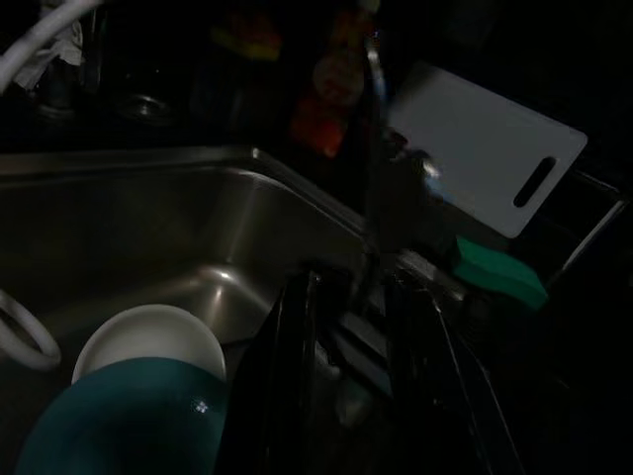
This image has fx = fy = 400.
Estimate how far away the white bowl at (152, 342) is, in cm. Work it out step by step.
Physical span ~ 12.9 cm
Edge pixels: (85, 344), (218, 341)
Span in the image = sqrt((218 - 85)**2 + (344 - 341)**2) = 133 px
Depth = focal length * physical span / span in the image = 400 * 12.9 / 133 = 38.8 cm
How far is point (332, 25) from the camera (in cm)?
55.7
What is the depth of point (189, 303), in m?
0.533
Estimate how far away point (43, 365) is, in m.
0.269
